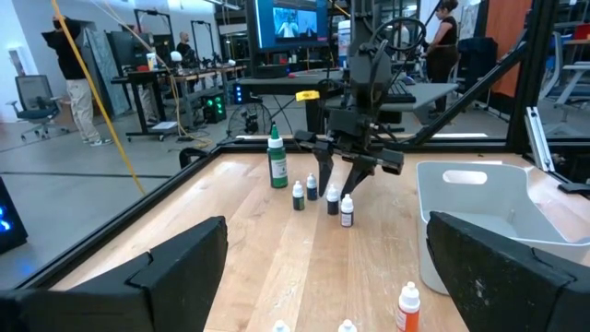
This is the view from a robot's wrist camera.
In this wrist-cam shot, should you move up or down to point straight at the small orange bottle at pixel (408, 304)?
down
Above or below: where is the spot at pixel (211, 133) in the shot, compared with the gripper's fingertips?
above
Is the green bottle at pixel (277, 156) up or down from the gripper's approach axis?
down
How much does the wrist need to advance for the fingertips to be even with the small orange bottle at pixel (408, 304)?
~10.8 centimeters
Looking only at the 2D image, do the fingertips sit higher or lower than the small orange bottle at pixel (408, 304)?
higher
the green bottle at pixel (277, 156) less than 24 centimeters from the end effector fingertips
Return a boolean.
false
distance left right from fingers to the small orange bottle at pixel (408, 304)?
right 8.7 centimeters
